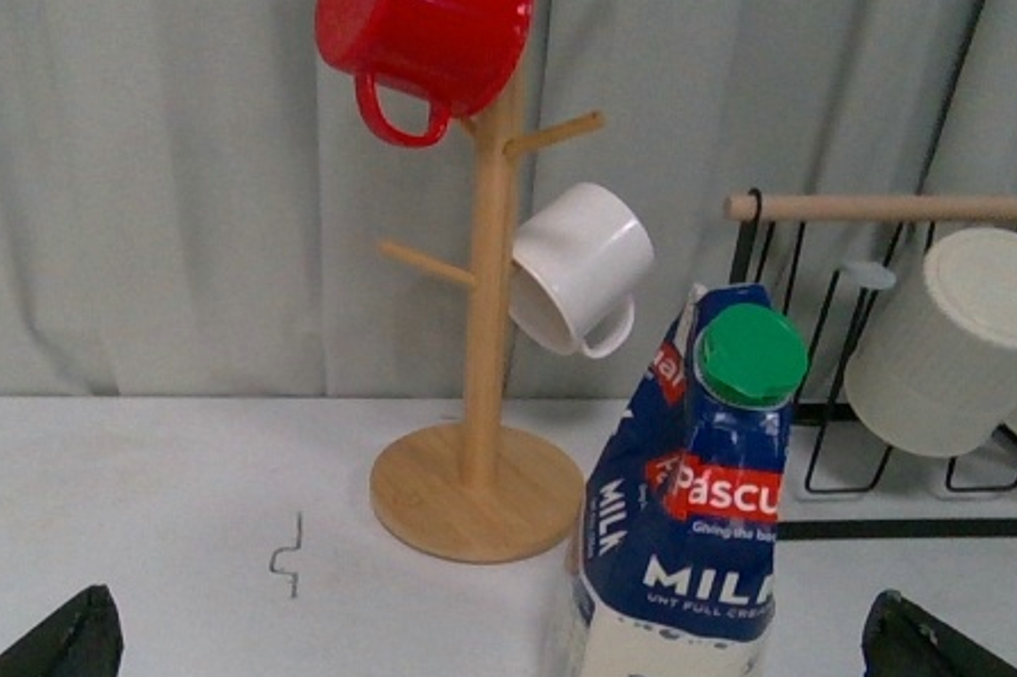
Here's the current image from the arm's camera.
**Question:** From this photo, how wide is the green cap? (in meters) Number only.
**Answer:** 0.032

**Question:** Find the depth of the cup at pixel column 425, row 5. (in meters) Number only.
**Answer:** 0.359

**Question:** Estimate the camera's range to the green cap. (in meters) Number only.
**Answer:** 0.276

